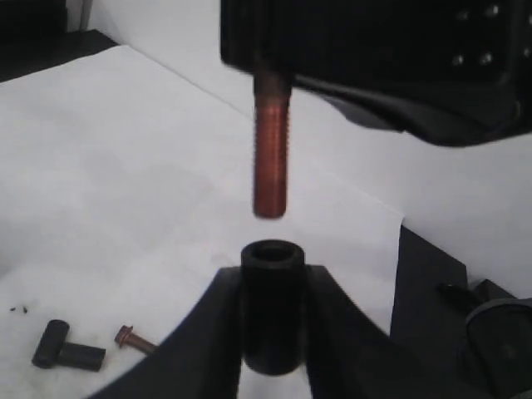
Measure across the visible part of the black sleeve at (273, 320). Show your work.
Actual size ~ 3.4 cm
Endpoints: (273, 239), (273, 375)
Size in the image = 375 - 239 = 136 px
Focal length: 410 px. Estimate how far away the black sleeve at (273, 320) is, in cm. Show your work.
Depth = focal length * actual size / size in the image = 410 * 3.4 / 136 = 10.2 cm
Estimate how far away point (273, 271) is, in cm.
9.9
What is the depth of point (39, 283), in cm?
36.7
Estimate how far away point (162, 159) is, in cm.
55.3
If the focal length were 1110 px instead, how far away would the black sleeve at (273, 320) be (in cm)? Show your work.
Depth = focal length * actual size / size in the image = 1110 * 3.4 / 136 = 27.8 cm
